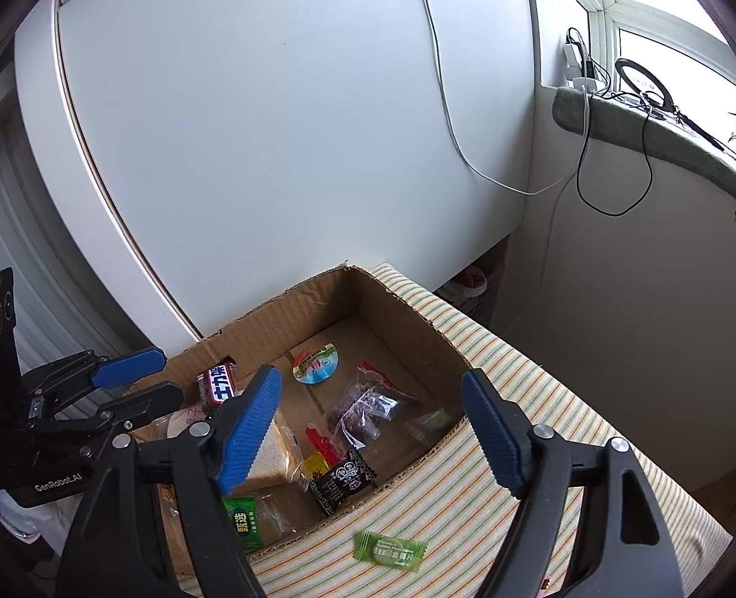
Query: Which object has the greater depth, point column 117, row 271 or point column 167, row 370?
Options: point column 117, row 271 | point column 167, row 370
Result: point column 167, row 370
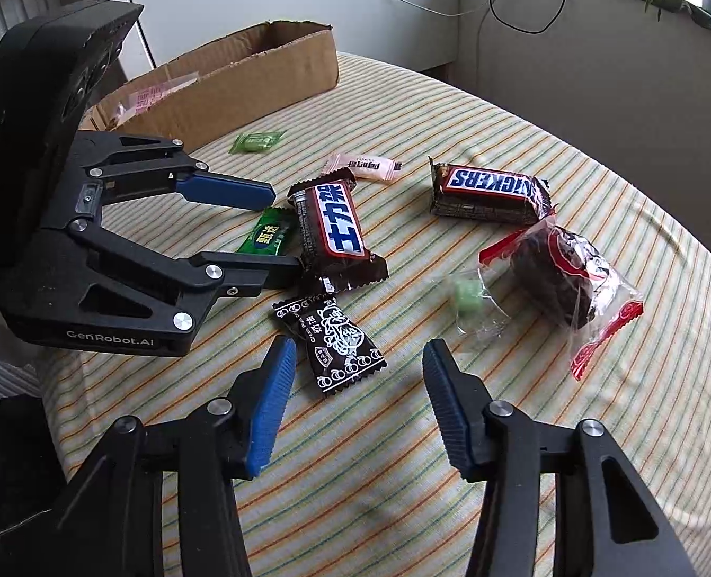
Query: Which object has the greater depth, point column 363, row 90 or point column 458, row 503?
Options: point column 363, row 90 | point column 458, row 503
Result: point column 363, row 90
